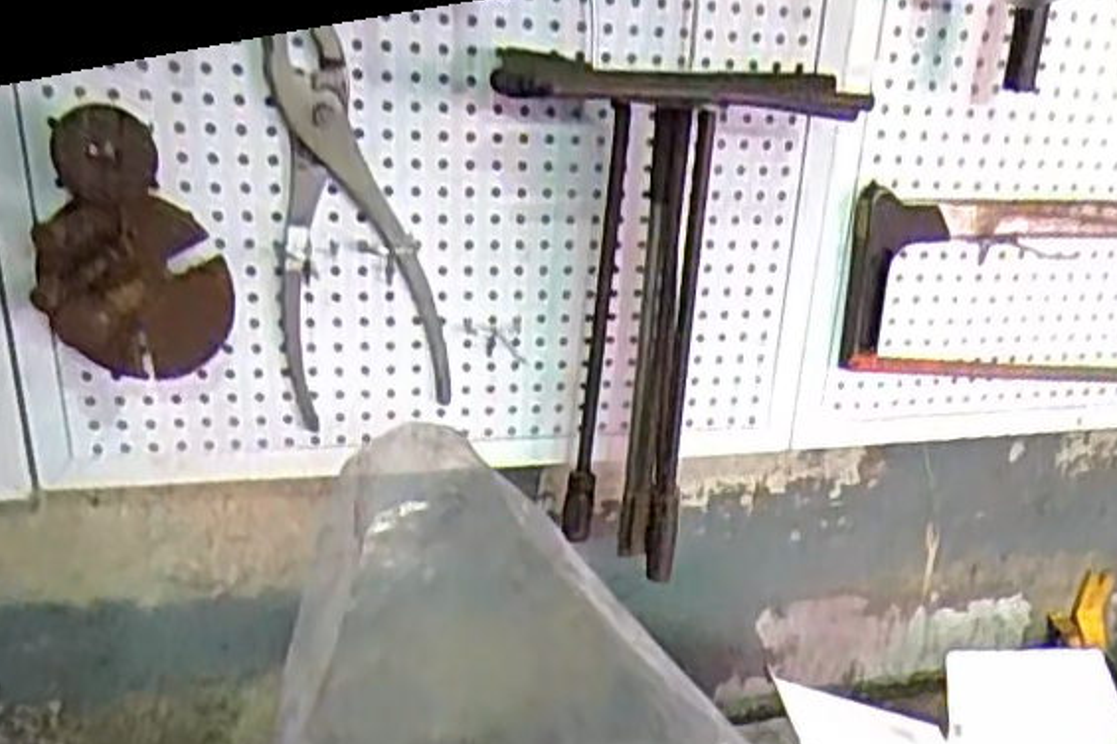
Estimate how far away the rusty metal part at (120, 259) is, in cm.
64.6
